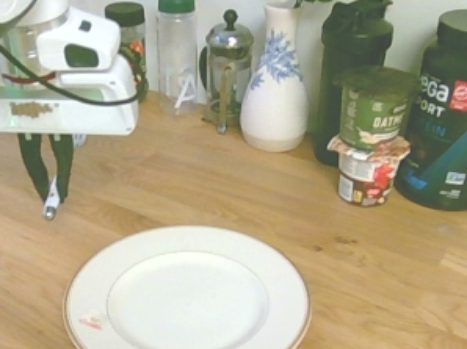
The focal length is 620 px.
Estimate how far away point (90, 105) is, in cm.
62.0
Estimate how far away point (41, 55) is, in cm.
56.4
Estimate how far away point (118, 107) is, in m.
0.616
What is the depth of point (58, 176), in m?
0.690
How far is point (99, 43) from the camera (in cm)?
57.8
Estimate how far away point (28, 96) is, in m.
0.621
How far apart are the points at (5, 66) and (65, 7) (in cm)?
7.7
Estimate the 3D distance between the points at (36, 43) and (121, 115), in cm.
10.7
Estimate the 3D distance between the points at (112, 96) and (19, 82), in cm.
8.8
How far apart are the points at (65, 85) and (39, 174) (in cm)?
12.2
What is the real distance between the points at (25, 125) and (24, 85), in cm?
5.5
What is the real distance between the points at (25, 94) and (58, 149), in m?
0.069
